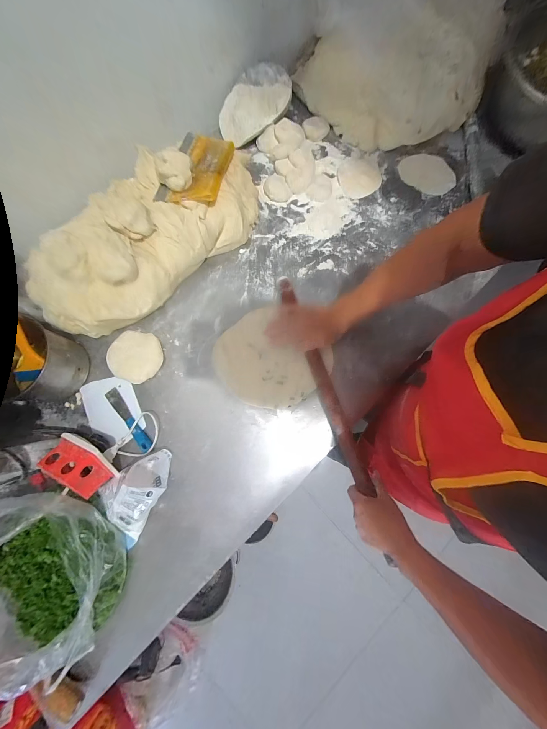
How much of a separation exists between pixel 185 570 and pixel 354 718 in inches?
49.41

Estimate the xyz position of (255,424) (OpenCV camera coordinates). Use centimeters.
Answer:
(-3.5, 12.0, 47.8)

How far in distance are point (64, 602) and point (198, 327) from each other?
0.50 m

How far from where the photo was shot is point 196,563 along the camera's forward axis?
0.42 metres

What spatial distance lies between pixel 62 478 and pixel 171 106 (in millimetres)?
801

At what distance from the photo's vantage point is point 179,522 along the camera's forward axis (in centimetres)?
44.2

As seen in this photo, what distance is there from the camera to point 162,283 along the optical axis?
1.589ft

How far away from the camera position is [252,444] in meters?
0.47

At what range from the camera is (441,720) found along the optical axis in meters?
0.89

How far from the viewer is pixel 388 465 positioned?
1.652 feet

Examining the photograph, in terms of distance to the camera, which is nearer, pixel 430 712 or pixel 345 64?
pixel 345 64

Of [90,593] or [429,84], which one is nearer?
[90,593]

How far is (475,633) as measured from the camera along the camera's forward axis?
265mm

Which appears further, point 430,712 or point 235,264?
point 430,712

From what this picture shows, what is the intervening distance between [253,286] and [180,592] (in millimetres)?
593

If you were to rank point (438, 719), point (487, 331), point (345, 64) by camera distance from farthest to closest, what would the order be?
point (438, 719) > point (345, 64) > point (487, 331)

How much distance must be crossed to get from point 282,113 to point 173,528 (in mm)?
943

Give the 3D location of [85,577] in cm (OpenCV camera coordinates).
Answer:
(-27.5, 31.3, 35.2)

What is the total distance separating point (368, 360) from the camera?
1.611ft

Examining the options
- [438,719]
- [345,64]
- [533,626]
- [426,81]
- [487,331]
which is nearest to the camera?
[487,331]

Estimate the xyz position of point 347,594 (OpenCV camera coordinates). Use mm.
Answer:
(331, 1029, 1074)

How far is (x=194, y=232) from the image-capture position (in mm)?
487

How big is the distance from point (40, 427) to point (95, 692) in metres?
0.44
